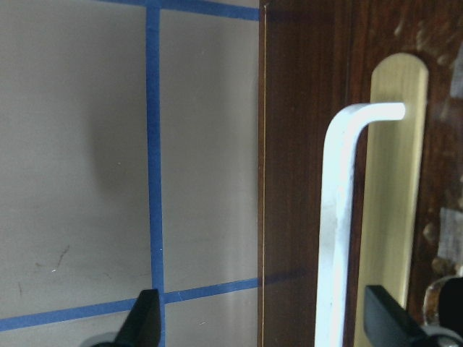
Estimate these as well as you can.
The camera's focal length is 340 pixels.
Q: At what distance from the camera does the shut drawer seen at <438, 123> appear? (Unit: centimetres)
A: The z-distance from the camera to the shut drawer seen at <438, 123> is 13.0 centimeters.
Q: sideways + vertical offset from gripper axis to the handle seen at <336, 217>
(Unit: centimetres)
A: To line the gripper up with the handle seen at <336, 217>, it should move 3.2 centimeters to the right and 4.1 centimeters up.
Q: left or right of the gripper, the shut drawer seen at <438, 123>?
A: The lateral correction needed for the shut drawer seen at <438, 123> is to the right.
Q: Which direction along the image's vertical axis must the gripper shift to point at the shut drawer seen at <438, 123>?
A: For the jaws to point directly at the shut drawer seen at <438, 123>, the camera frame direction is up.
Q: From the camera, how far is the handle seen at <336, 217>? (Unit: centimetres)
A: Looking through the camera, the handle seen at <336, 217> is about 14.5 centimeters away.
